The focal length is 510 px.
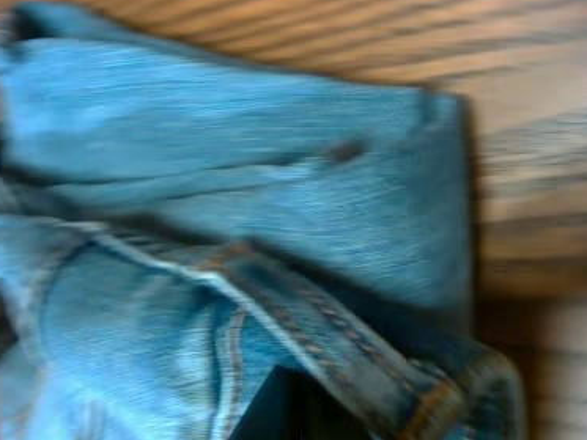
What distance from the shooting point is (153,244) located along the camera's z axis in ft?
0.443

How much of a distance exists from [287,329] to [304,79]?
55mm

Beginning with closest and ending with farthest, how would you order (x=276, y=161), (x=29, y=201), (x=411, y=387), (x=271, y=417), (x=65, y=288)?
1. (x=271, y=417)
2. (x=411, y=387)
3. (x=276, y=161)
4. (x=65, y=288)
5. (x=29, y=201)

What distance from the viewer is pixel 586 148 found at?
8.7 cm

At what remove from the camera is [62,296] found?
143mm

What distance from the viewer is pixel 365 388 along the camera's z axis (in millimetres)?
90

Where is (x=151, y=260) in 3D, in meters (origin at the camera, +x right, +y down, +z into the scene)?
(-0.036, 0.010, 0.130)

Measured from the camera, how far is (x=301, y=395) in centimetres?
8.2

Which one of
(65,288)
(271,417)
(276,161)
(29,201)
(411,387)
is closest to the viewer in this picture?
(271,417)

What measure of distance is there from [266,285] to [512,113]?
0.058 m

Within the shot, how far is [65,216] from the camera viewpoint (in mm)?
159

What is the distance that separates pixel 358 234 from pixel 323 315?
0.70 inches

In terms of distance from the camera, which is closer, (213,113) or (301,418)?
(301,418)

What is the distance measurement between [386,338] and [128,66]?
9.8cm

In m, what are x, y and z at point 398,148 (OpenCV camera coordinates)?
(0.020, -0.014, 0.099)

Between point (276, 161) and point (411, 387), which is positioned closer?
point (411, 387)

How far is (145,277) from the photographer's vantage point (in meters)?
0.133

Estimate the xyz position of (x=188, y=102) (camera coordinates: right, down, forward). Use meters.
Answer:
(-0.027, -0.030, 0.132)

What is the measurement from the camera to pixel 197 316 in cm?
12.3

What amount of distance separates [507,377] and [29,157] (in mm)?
159

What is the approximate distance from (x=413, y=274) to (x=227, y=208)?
1.89 inches

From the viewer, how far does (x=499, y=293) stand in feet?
0.343

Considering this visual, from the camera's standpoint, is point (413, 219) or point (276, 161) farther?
point (276, 161)
